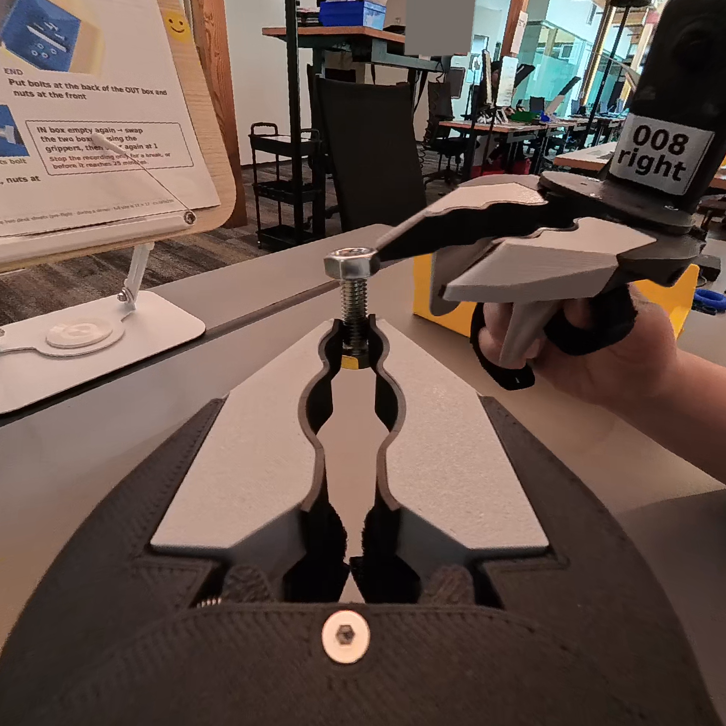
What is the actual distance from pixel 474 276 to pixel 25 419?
396mm

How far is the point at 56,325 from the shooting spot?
0.44 meters

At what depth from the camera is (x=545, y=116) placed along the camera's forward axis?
4.93m

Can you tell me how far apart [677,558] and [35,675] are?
1.175 feet

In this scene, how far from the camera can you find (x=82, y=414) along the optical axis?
351 millimetres

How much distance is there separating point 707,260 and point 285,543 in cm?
113.1

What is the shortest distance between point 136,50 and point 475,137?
167.50 inches

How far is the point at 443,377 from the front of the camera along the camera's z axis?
0.10m

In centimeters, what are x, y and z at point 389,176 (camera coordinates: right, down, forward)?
(7.7, -54.2, 115.2)

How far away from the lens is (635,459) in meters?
0.36

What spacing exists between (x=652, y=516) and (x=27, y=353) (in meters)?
0.59

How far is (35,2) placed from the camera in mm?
297

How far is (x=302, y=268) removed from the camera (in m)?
0.67

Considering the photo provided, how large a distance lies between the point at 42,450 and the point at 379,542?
0.27m

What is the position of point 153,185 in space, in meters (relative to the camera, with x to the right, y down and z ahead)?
(-0.195, -0.166, 0.369)

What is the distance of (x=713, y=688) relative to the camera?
22.0 centimetres

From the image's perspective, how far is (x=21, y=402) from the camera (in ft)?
1.15

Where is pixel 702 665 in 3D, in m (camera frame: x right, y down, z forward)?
(0.189, 0.167, 0.228)
